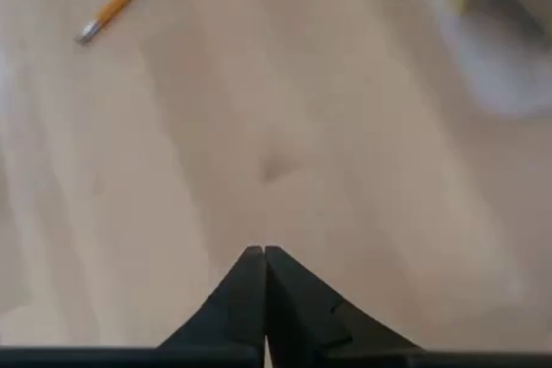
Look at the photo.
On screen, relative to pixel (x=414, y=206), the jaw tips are lower.
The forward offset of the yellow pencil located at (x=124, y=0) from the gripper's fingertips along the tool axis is 21.5 cm.
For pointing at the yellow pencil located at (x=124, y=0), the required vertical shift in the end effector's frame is up.
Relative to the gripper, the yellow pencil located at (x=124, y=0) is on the left.
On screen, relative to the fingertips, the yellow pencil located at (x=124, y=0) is higher.
